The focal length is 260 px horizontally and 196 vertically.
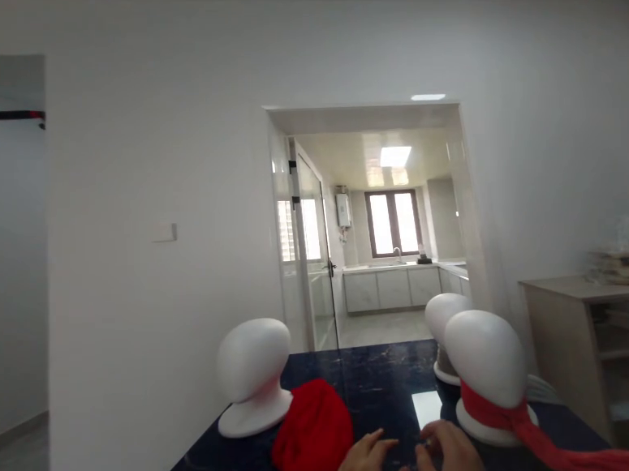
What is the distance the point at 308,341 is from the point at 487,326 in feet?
3.57

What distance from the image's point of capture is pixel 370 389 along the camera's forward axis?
72.4 cm

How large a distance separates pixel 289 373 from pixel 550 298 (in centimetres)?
100.5

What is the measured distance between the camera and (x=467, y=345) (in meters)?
0.47

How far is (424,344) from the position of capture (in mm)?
938

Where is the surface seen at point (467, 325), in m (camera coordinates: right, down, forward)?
(0.330, 0.265, 0.504)

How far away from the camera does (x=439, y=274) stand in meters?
3.59

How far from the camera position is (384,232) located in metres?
4.76

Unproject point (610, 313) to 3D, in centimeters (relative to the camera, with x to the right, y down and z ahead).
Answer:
(114.9, 42.6, 73.9)

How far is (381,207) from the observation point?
4478 millimetres

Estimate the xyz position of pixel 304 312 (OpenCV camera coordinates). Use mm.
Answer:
(-36, 502, 1361)

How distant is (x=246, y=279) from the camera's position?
1.11m

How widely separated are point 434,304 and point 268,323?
46.7cm

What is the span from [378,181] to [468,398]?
150.43 inches

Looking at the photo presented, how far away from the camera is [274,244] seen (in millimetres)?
1105

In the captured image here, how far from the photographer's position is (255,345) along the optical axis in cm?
71.4
